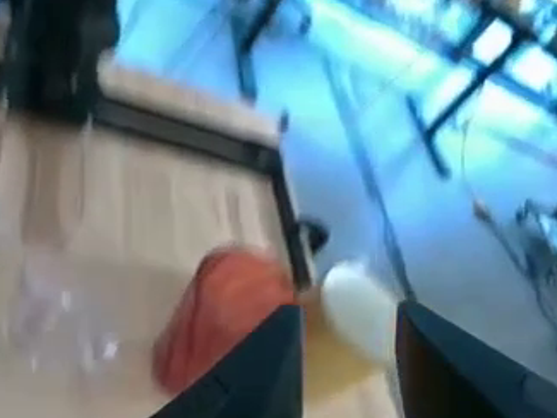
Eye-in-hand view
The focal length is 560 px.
Find the depth of point <168, 242>. I need it in cm. Round it. Answer: About 75 cm
Find the depth of point <511, 247>. I need it in cm. Round it. Answer: About 343 cm
Find the depth of point <537, 165>. I need it in cm. Round it. Answer: About 471 cm
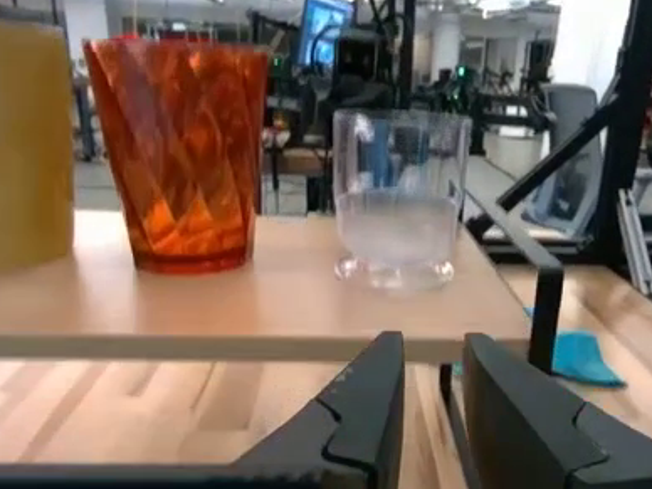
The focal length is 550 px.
Find the depth of point <380, 377>. I need it in cm. Round it. Answer: About 8 cm
Find the depth of point <573, 98>. I need it in cm. Round it. Answer: About 221 cm
Find the depth of point <573, 0>. I need it in cm. Round it. Answer: About 341 cm
